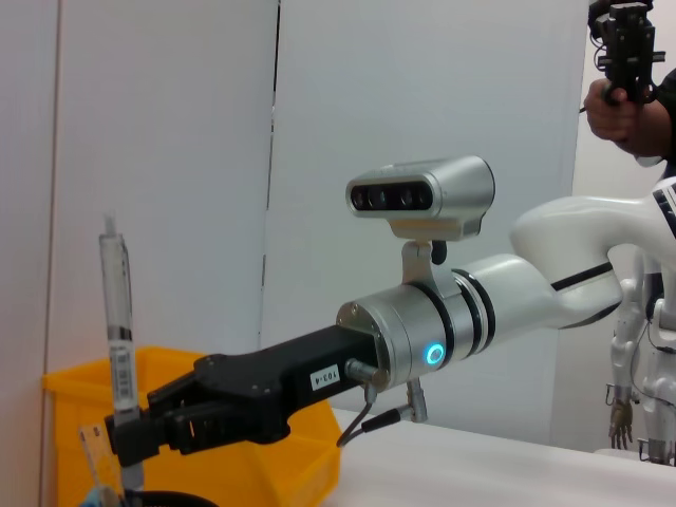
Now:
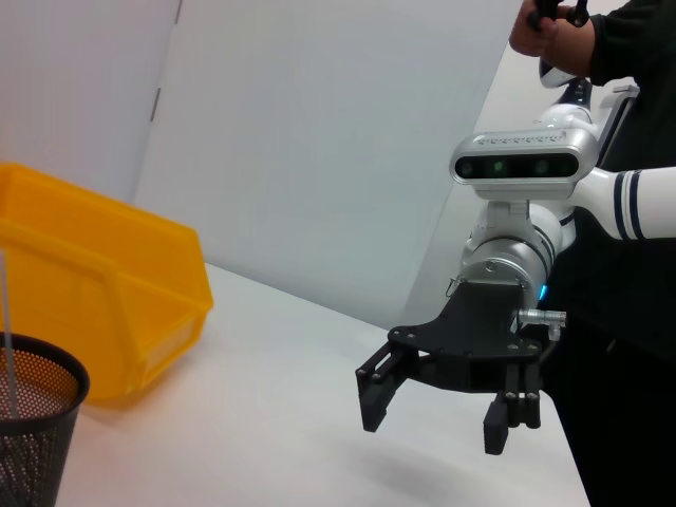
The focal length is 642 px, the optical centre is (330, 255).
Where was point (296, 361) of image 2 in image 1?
[442, 492]
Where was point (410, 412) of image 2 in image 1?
out of view
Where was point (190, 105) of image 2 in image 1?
[295, 263]
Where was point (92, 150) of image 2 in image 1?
[215, 322]
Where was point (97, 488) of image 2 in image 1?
out of view
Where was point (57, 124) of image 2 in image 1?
[181, 304]
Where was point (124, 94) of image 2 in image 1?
[235, 267]
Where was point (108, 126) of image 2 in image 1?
[225, 297]
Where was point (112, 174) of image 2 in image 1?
[236, 341]
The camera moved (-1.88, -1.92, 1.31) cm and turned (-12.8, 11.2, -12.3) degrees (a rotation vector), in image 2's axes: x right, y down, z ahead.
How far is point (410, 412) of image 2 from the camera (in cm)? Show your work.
Match in image 1: out of view, so can't triangulate
Depth ≈ 63.7 cm
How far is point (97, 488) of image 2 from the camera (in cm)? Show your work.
Match in image 1: out of view, so can't triangulate
Depth ≈ 40.3 cm
